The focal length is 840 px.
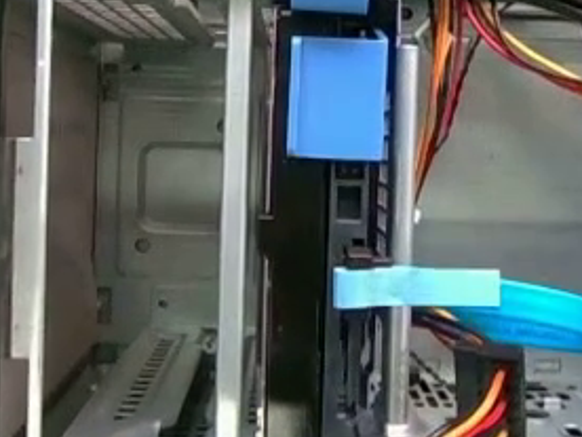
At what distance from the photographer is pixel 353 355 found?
0.190 meters

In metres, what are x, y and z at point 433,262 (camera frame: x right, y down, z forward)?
(0.058, 0.018, 0.341)

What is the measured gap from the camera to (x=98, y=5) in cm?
22.6

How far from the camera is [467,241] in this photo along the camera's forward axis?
341mm

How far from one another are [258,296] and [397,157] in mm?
44

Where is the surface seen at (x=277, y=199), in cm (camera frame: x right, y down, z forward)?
(-0.3, -0.4, 18.4)

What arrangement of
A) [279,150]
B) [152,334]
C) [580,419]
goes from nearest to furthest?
[279,150]
[580,419]
[152,334]

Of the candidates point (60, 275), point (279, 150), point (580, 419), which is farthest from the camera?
point (580, 419)

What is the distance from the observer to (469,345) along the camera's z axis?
197 millimetres

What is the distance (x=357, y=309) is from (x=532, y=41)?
189 millimetres

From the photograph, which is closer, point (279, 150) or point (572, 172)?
point (279, 150)

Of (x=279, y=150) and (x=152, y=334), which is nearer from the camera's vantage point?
(x=279, y=150)

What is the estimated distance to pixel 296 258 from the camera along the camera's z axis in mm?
185

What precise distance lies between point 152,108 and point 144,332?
0.087 meters

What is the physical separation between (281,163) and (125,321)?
175 mm

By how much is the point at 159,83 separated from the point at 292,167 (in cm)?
16.2

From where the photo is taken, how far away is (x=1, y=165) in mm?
165

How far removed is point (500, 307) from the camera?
0.174m

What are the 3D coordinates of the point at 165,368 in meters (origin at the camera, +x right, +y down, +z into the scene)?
(-0.041, 0.049, 0.281)

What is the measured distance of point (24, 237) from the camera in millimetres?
171

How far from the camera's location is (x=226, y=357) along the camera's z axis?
0.615 ft

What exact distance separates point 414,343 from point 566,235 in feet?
0.252
